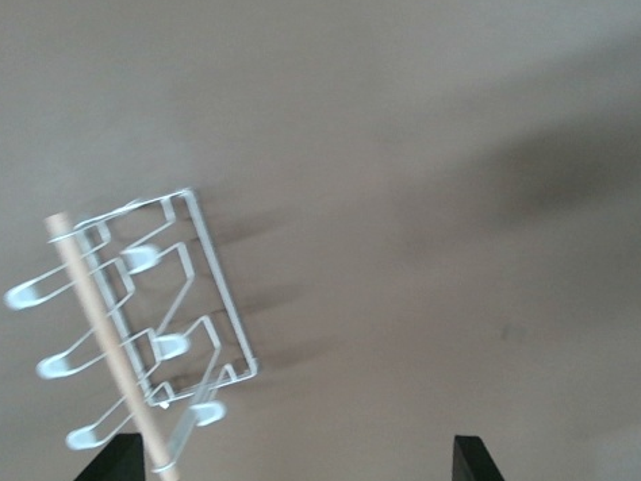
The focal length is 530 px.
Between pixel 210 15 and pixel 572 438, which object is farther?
pixel 572 438

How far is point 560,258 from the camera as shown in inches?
23.54

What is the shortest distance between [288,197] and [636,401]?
49.8 cm

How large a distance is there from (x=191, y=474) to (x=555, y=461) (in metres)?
0.46

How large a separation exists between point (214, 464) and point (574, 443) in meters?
0.46

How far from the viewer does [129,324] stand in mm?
609

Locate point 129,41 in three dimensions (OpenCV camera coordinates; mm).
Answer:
(-197, -205, 554)

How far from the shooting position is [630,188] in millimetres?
584

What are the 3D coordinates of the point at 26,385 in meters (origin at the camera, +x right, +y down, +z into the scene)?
(-0.354, 0.175, 0.624)

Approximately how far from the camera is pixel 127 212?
0.58 metres

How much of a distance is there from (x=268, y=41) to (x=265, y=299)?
10.99 inches

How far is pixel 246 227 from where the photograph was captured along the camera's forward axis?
1.935 ft

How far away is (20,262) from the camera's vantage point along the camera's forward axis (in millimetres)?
596

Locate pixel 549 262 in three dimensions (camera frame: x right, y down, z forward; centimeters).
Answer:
(26.5, 2.6, 59.8)

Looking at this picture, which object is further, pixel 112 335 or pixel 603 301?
pixel 603 301

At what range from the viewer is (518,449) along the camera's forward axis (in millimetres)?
643

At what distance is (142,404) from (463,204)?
38.7 centimetres

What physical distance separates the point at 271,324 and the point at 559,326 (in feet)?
1.12

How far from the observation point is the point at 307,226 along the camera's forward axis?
23.22 inches

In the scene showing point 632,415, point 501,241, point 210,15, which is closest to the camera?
point 210,15

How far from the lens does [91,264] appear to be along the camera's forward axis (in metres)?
0.59

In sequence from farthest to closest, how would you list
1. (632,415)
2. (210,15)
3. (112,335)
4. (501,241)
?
1. (632,415)
2. (501,241)
3. (210,15)
4. (112,335)

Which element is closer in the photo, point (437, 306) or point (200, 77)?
point (200, 77)
